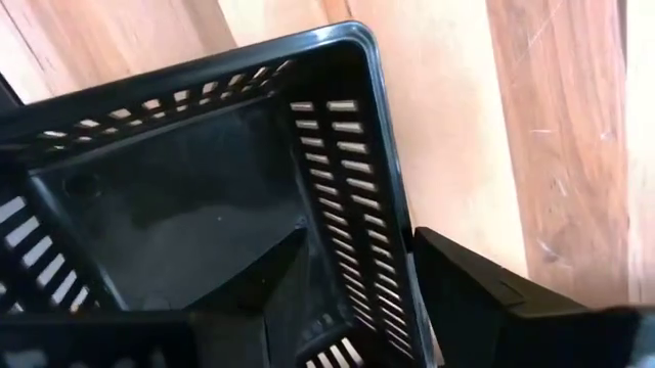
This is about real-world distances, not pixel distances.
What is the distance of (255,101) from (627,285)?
0.20 m

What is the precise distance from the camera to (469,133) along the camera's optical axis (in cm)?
13.5

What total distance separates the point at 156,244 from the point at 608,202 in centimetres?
19.6

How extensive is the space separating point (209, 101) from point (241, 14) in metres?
0.04

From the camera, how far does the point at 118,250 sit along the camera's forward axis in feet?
0.44

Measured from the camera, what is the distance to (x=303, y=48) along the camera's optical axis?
0.08 meters

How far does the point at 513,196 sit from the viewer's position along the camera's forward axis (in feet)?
0.48

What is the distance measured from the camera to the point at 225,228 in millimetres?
147

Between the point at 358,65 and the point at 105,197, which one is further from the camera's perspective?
the point at 105,197

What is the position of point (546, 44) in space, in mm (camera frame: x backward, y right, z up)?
(-119, 77, 51)

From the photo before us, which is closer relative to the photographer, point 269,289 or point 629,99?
point 269,289

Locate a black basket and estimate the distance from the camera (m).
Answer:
[184, 204], 0.138 m

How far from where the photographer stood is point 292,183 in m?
0.15

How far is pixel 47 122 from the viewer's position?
7.0cm

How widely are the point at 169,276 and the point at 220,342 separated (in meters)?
0.12

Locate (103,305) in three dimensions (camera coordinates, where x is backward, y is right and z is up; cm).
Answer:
(-13.5, -9.5, -5.0)

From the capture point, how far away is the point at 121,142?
124mm

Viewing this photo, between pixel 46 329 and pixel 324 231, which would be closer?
pixel 46 329
